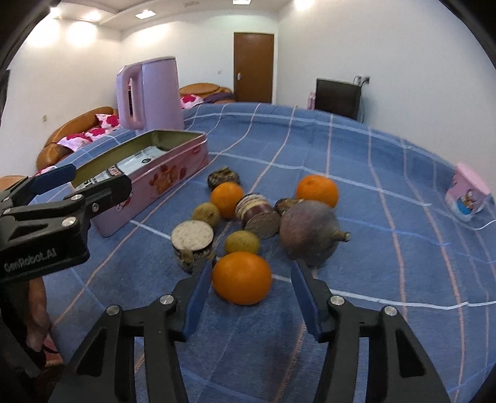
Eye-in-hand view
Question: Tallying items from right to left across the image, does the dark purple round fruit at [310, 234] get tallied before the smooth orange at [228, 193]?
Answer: yes

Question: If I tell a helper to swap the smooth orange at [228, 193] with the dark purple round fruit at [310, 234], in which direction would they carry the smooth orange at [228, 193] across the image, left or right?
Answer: right

